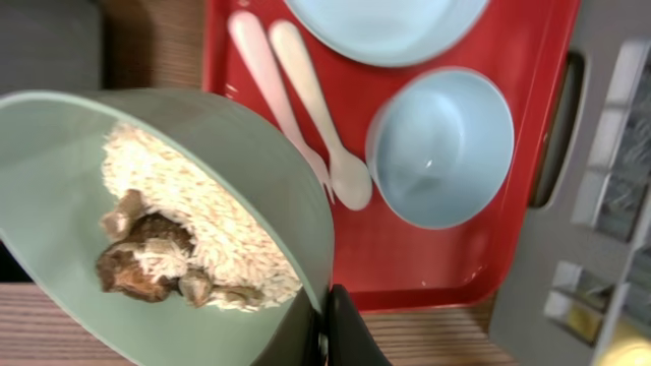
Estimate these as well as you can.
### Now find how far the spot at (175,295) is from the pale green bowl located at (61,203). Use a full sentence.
The segment joining the pale green bowl located at (61,203) and the spot at (175,295) has a length of 5.9 centimeters.

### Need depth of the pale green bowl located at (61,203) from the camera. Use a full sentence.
Along the camera's viewing axis, the pale green bowl located at (61,203) is 12.1 centimeters out.

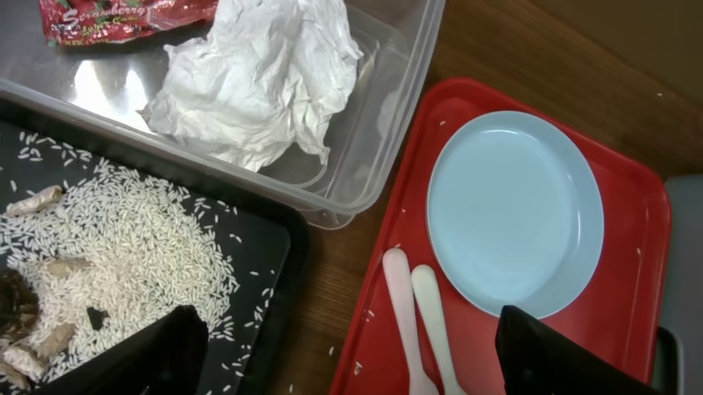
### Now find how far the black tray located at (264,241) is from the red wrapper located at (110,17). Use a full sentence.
The segment joining the red wrapper located at (110,17) and the black tray located at (264,241) has a length of 19.7 centimeters.

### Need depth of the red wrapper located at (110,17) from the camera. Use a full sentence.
Along the camera's viewing axis, the red wrapper located at (110,17) is 25.5 centimeters out.

